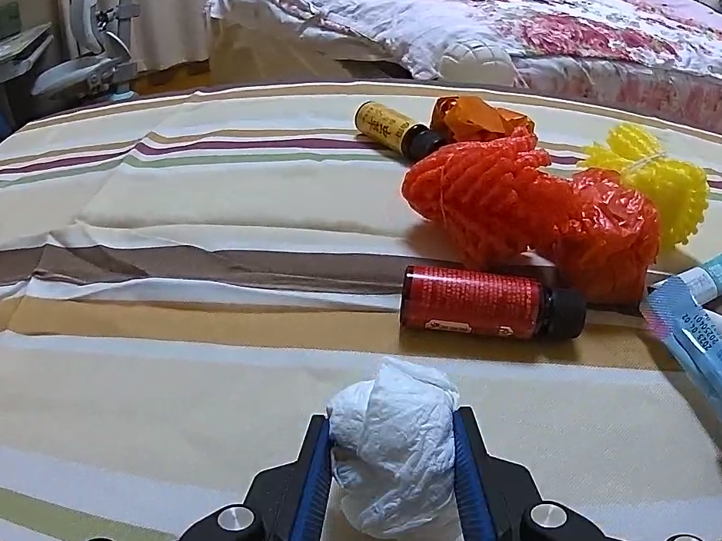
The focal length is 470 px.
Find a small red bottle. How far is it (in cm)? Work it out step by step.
Pixel: (454, 300)
Opposite edges: (490, 335), (497, 274)
Span in the image = √((497 - 490)² + (335 - 274)²) = 61 px
Actual span ≈ 2.3 cm
Distance from the camera = focal length × actual span / span in the image = 470 × 2.3 / 61 = 17.7 cm
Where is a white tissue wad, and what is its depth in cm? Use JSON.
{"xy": [394, 449], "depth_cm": 10.7}
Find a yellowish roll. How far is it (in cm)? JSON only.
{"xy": [676, 185], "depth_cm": 20.0}
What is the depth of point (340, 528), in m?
0.127
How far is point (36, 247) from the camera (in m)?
0.215
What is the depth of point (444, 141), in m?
0.265
